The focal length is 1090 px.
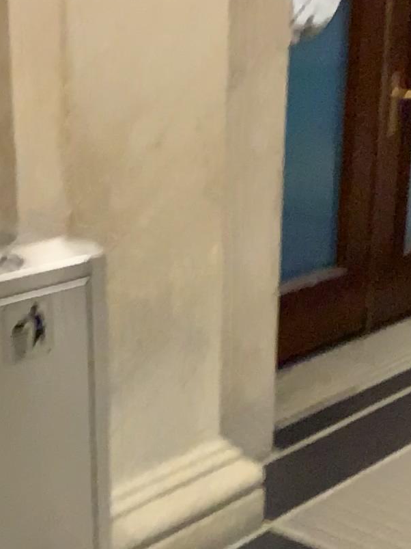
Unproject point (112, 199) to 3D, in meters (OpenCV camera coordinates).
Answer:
(-0.21, -0.17, 2.49)

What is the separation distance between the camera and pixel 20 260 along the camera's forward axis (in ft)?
6.12

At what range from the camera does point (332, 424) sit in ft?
12.4

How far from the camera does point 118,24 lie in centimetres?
242

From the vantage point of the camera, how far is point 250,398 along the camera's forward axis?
3399 mm

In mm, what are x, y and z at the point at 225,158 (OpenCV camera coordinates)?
(56, -322, 3088)

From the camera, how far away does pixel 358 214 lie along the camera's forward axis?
4.65 metres

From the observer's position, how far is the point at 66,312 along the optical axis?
1.87 metres

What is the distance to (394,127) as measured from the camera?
4.76m

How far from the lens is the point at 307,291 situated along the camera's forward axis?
4.51 meters

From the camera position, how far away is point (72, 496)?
1.97 m
